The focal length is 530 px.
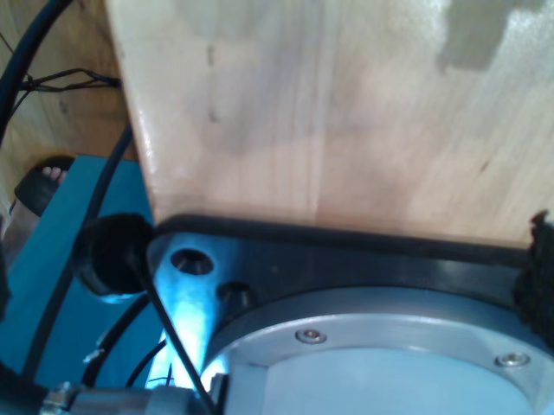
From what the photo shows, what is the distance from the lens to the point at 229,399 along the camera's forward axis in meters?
0.149

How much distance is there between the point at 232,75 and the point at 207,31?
10 mm

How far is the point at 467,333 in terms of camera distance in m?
0.135

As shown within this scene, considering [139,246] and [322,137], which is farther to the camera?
[139,246]

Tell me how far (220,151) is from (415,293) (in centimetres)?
6.0

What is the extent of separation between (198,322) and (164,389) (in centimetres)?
2.2

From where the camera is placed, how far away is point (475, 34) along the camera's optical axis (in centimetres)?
9.6

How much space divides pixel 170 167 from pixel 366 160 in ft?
0.155

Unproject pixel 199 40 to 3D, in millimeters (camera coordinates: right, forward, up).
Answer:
(-15, 103, 33)

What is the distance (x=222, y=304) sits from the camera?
15.8 centimetres

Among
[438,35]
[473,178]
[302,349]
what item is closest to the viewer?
[438,35]

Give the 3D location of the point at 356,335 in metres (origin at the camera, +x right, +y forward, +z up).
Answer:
(0.022, 0.140, -0.033)

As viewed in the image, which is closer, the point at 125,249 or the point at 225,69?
the point at 225,69

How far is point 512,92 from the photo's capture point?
103mm

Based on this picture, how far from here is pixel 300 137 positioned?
4.60 inches

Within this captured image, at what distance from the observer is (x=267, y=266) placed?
0.469ft

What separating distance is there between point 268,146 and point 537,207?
0.210 ft

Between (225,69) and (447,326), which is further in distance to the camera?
(447,326)

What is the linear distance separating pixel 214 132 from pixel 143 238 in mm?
51

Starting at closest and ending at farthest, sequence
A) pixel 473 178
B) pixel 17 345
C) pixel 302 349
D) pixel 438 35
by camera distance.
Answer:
pixel 438 35
pixel 473 178
pixel 302 349
pixel 17 345

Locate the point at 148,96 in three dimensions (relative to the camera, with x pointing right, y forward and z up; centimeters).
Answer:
(-2.7, 11.4, 2.5)

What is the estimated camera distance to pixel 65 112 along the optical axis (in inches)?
51.18

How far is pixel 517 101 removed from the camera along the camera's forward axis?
0.105 m
